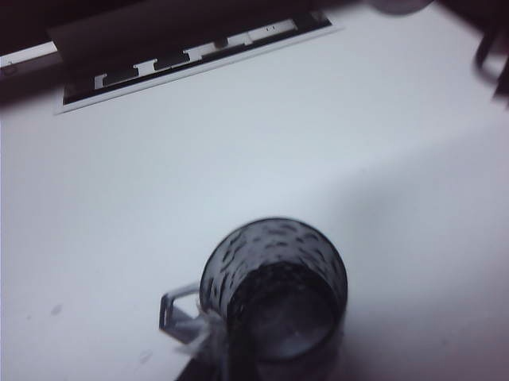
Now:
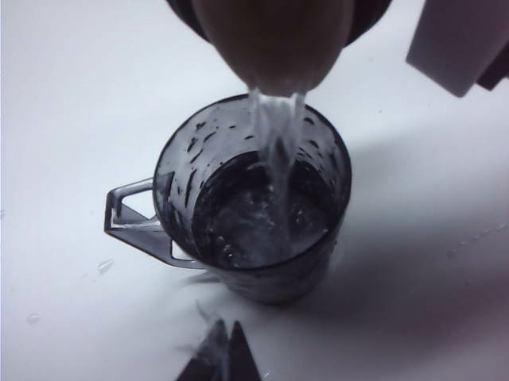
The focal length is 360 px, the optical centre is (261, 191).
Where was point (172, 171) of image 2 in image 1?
[212, 278]
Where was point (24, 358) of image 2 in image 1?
out of view
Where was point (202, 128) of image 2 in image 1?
[234, 243]
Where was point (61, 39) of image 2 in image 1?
[109, 159]
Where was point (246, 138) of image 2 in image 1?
[266, 247]
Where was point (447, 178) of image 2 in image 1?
[434, 269]
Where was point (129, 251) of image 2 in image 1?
[166, 341]
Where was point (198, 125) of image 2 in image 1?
[231, 242]
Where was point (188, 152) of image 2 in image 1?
[223, 261]
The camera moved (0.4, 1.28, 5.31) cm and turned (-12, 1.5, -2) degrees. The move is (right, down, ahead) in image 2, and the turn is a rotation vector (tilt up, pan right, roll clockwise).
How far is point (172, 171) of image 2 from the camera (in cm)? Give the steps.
Match in image 1: (212, 278)
Lens distortion: small
Corrected for the turn = (212, 278) rotated by (12, -1.5, 2) degrees = (202, 199)
Disparity in x = 202 - 172 = 30 px
Pixels from centre = 202 - 261 = -59 px
Depth = (focal length * move right - pixels from centre * move ahead) / disparity = (360 * 0.4 - (-59) * 5.31) / 30 = (144 - (-313.29)) / 30 = 457.29 / 30 = 15.2 cm
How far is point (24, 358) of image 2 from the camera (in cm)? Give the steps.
Match in image 1: out of view, so can't triangulate
Depth by eye: about 21.1 cm
